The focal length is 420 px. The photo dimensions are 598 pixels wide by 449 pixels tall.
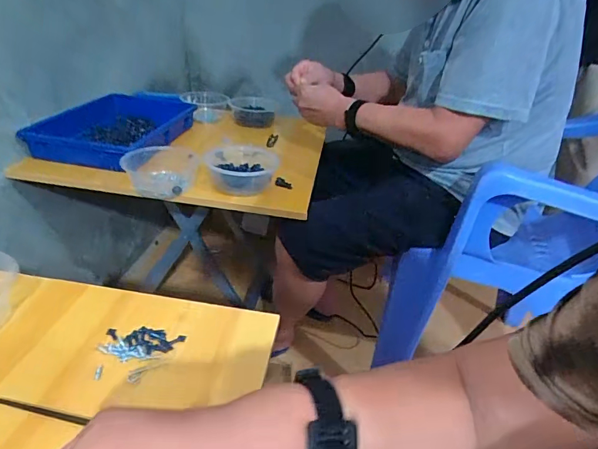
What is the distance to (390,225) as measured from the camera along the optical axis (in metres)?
0.814

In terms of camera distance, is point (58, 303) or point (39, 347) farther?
point (58, 303)

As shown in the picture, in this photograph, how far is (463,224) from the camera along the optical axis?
72.7cm

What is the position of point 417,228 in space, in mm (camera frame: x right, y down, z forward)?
(225, 8, 804)

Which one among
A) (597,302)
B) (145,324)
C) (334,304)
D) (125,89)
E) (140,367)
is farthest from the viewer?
(125,89)

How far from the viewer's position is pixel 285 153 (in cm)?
90.3

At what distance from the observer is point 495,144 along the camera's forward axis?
0.713 m

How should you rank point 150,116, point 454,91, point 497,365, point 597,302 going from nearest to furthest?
point 597,302, point 497,365, point 454,91, point 150,116

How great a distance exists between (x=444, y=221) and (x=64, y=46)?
111.5 centimetres

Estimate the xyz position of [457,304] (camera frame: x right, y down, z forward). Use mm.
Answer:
(444, 223, 1189)

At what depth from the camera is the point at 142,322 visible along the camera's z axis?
485mm

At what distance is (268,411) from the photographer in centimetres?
26.1

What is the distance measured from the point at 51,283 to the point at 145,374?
193 mm

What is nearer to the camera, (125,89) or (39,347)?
(39,347)

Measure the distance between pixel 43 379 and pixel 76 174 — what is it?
1.505 ft

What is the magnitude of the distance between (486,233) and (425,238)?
0.107m

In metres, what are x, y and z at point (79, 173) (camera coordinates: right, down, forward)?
(-0.398, -0.092, 0.766)

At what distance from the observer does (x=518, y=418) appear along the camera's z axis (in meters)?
0.264

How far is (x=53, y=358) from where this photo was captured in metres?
0.426

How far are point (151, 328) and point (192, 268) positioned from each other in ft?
2.731

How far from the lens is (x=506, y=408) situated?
0.879 ft

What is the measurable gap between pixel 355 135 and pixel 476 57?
21.8 cm

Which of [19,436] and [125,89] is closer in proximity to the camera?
[19,436]
